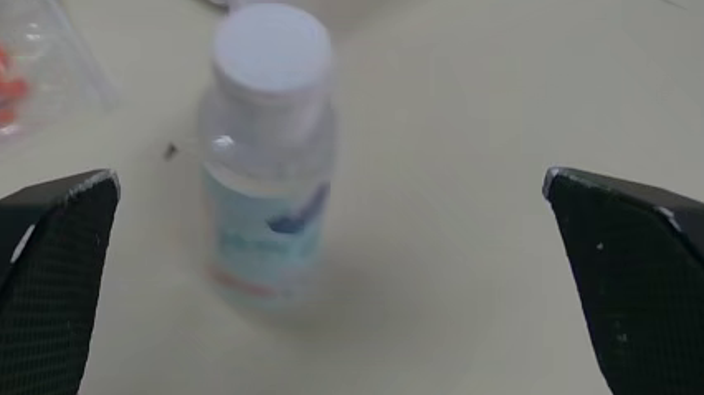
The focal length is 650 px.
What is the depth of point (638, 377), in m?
0.078
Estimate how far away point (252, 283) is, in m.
0.186
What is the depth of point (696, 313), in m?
0.068
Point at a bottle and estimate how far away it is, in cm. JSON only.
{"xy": [268, 118], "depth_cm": 12.8}
